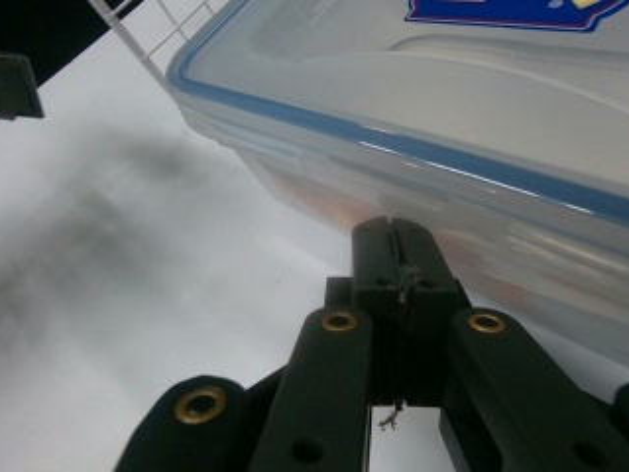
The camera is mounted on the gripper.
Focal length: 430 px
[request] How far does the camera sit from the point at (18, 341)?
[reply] 22.2 centimetres
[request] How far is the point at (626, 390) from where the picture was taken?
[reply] 5.8 centimetres
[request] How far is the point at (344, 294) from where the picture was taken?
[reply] 9.1 centimetres
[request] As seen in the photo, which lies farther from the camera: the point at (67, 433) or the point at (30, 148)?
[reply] the point at (30, 148)
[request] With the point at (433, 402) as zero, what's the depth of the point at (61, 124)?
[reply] 26.3 centimetres
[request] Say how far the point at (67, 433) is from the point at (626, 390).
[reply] 19.7 centimetres
